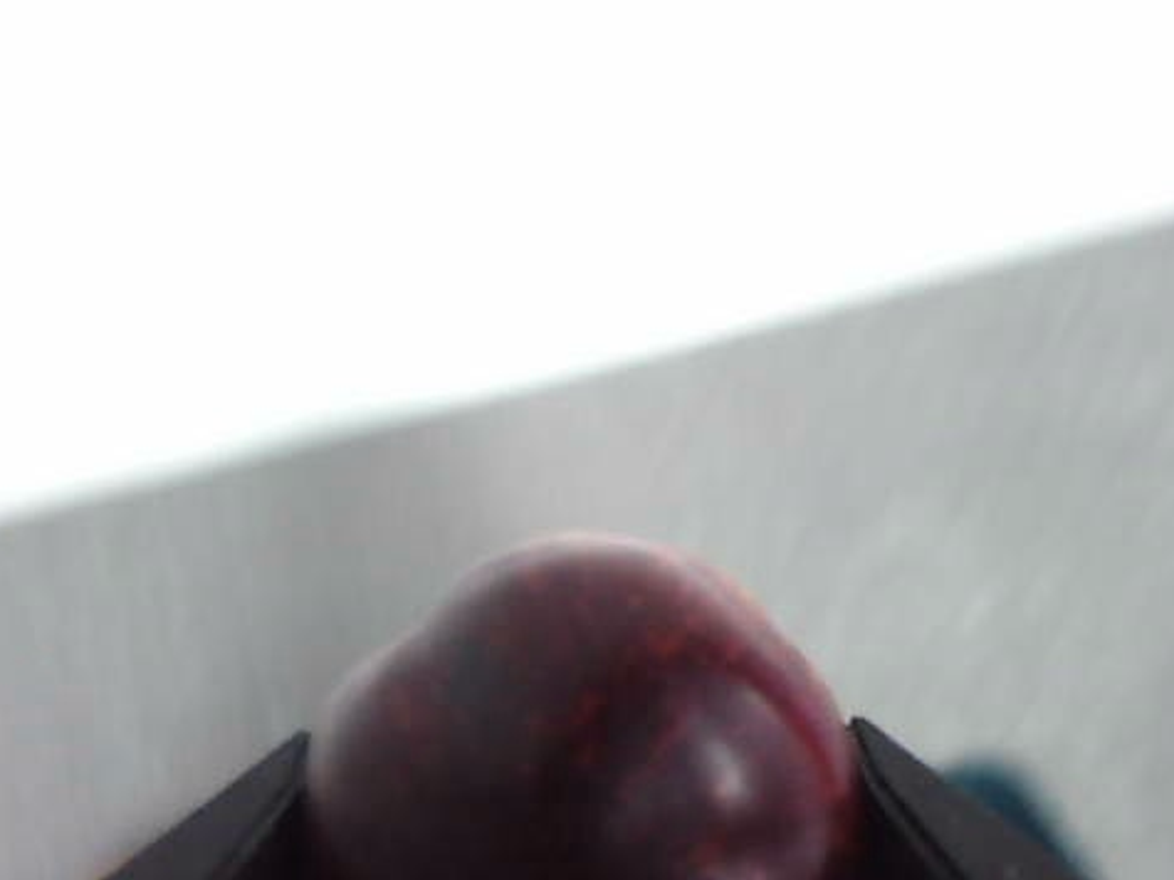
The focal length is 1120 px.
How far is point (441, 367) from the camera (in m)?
0.751
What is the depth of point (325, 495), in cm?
71.1
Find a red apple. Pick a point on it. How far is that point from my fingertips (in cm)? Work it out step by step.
Where the fingertips would meet: at (596, 757), depth ~ 12.3 cm
Red apple: at (582, 794), depth ~ 9.3 cm
Forward = object depth - fingertip depth = 9.3 - 12.3 = -3.0 cm
Right of the fingertips ~ -0.1 cm
Down from the fingertips ~ -0.4 cm
Total distance = sqrt(forward**2 + right**2 + down**2) = sqrt((-3.0)**2 + (-0.1)**2 + (-0.4)**2) = 3.0 cm
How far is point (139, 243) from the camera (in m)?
0.590
